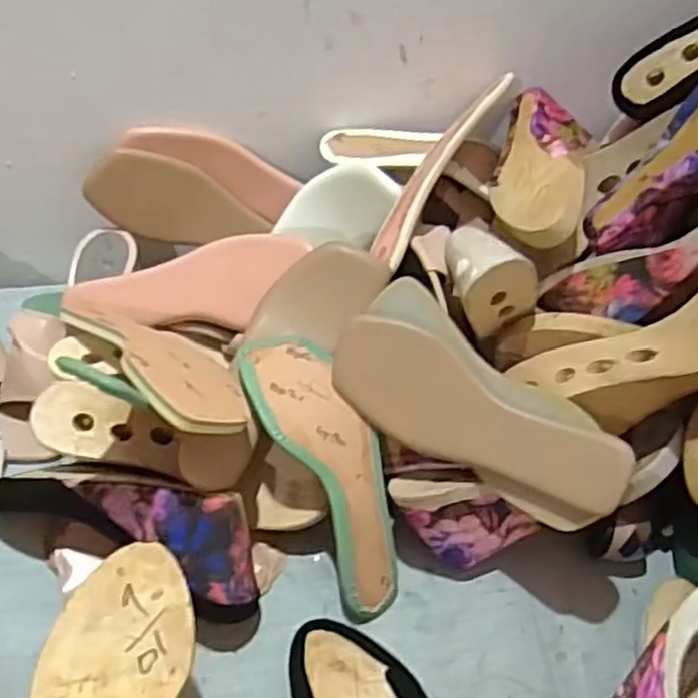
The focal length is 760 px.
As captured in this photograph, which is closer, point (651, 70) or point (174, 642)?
point (174, 642)

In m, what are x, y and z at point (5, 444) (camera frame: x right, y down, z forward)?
(-0.297, 0.084, 0.665)

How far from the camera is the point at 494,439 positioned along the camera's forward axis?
0.56m

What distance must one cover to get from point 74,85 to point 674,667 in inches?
26.08

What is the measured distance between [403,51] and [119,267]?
33.3 centimetres

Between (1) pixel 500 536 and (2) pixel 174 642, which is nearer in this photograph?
(2) pixel 174 642

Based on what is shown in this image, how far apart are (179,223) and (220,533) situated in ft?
1.12

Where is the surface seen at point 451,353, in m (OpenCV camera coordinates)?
(0.078, 0.004, 0.576)

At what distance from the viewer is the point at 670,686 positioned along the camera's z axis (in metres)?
0.47

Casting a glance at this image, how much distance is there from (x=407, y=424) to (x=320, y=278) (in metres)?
0.15

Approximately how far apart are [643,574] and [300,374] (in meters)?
0.33

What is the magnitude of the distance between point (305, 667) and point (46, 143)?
515mm

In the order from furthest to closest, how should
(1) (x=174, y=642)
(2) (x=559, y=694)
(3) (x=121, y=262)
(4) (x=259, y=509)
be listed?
(3) (x=121, y=262)
(4) (x=259, y=509)
(2) (x=559, y=694)
(1) (x=174, y=642)

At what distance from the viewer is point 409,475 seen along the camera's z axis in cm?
61.9

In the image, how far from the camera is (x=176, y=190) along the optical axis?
746mm

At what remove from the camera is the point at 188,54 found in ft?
2.30

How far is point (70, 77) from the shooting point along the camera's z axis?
0.69 m

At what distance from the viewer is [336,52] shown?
713mm

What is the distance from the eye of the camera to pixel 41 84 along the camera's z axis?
687mm

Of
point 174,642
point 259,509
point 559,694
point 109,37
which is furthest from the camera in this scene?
point 109,37

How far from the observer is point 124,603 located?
456 millimetres

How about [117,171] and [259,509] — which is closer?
[259,509]

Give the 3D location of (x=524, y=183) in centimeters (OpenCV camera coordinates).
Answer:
(15.2, -14.1, 67.1)
